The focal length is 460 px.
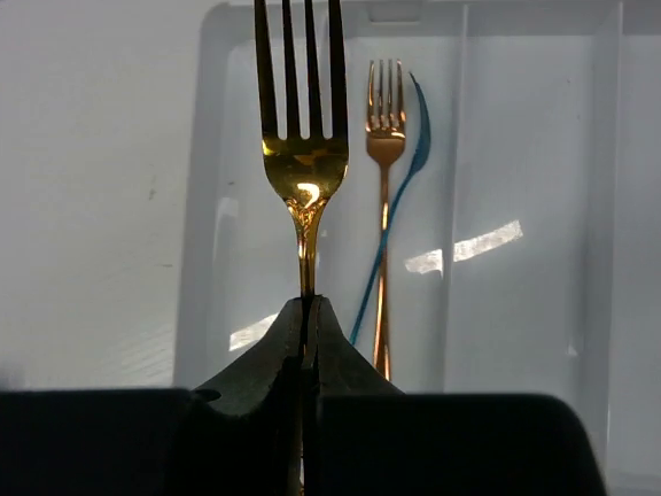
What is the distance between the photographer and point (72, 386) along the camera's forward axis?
0.305 m

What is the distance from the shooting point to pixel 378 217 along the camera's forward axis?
0.281 m

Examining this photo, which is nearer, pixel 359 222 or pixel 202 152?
pixel 359 222

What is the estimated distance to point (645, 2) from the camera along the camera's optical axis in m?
0.263

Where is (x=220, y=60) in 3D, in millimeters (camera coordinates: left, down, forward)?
(75, -129, 310)

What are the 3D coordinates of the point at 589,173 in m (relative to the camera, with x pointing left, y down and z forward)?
(-0.151, -0.043, 0.264)

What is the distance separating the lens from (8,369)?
31.4cm

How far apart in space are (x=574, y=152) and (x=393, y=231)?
0.116 m

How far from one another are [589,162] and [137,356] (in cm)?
30.8

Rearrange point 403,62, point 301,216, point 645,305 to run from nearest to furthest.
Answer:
point 301,216
point 645,305
point 403,62

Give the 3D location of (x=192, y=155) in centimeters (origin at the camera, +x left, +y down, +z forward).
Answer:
(9.4, -6.3, 30.7)

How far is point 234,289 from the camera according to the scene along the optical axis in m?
0.291

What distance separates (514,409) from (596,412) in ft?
0.887

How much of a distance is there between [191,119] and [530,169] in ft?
0.730

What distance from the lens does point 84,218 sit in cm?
31.6

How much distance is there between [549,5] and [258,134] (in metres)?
0.189

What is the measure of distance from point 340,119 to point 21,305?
0.292 meters

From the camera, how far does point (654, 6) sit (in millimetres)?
263

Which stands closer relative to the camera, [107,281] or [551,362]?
[551,362]

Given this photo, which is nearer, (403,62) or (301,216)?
(301,216)

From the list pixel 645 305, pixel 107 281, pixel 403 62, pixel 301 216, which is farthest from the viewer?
pixel 107 281

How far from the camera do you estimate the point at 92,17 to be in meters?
0.337

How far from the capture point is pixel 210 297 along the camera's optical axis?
0.966 ft
